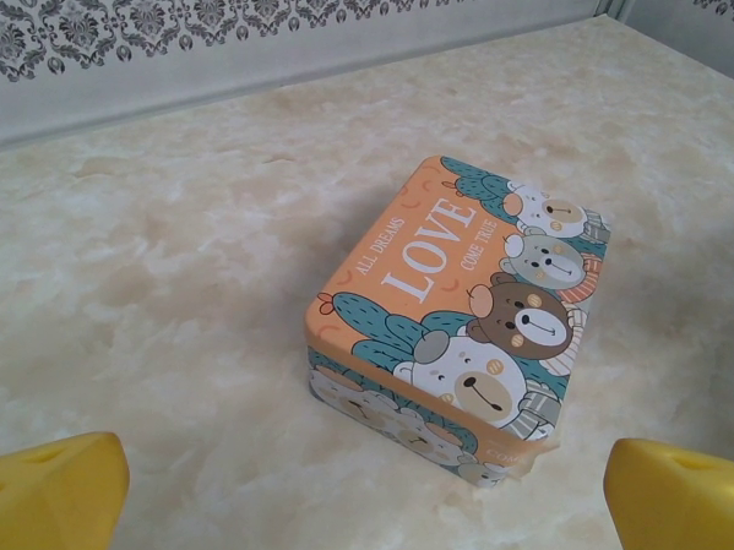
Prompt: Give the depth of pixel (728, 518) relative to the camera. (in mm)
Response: around 64mm

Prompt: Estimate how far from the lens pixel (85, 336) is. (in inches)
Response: around 12.0in

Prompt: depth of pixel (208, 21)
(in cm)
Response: around 48.2cm

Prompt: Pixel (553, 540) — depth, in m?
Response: around 0.248m

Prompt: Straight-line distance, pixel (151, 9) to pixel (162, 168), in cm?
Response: around 16.0cm

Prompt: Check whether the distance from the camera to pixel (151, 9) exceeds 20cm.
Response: yes

